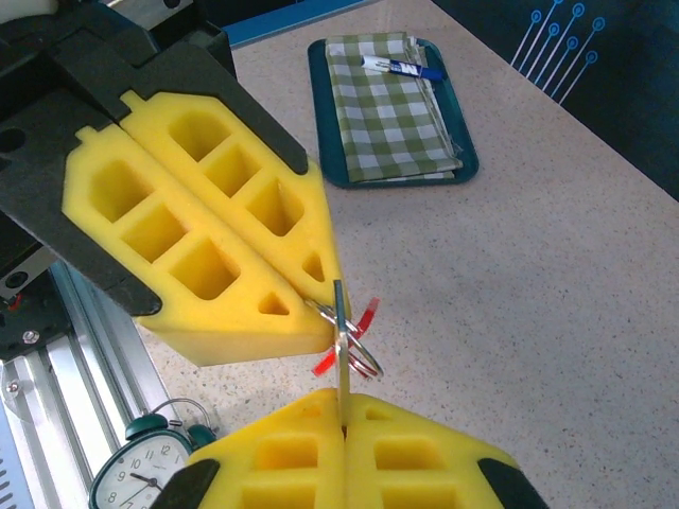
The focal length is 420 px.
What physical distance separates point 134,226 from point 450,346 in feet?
1.40

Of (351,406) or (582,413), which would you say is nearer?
(351,406)

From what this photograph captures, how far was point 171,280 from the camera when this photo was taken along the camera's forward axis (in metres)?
0.08

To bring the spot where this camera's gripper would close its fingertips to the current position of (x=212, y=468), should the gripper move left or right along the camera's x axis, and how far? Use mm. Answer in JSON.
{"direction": "left", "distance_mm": 21}

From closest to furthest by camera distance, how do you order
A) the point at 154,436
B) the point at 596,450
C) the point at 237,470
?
1. the point at 237,470
2. the point at 154,436
3. the point at 596,450

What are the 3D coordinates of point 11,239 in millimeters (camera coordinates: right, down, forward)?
(-87, -5, 108)

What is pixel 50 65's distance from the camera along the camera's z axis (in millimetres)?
88

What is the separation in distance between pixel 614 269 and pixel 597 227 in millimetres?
64

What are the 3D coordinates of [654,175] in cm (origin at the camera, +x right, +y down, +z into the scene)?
(45.7, -12.2, 60.0)

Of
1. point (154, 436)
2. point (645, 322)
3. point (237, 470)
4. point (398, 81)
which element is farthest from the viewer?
point (398, 81)

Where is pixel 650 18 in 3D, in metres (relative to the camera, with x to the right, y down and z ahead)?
(0.393, -0.305, 0.523)

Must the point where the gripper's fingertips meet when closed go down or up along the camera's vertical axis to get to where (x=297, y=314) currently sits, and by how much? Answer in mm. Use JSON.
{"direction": "up", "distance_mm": 23}

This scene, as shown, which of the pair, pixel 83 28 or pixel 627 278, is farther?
pixel 627 278

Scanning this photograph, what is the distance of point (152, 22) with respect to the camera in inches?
4.29

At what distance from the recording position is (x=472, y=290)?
49.8 cm

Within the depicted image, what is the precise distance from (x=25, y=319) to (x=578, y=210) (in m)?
0.69

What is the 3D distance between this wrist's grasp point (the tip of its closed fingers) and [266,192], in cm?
5.3

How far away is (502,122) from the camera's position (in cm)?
64.1

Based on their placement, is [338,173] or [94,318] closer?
[94,318]

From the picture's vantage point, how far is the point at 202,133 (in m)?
0.10

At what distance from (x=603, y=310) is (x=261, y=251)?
0.53 meters

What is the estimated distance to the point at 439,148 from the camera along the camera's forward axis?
23.18 inches

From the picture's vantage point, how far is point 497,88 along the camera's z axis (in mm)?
679

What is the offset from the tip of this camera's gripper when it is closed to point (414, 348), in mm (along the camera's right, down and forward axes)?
(79, 64, 366)

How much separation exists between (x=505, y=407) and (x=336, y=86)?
49.8 cm

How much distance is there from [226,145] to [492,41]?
0.78 m

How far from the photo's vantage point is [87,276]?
7.7 centimetres
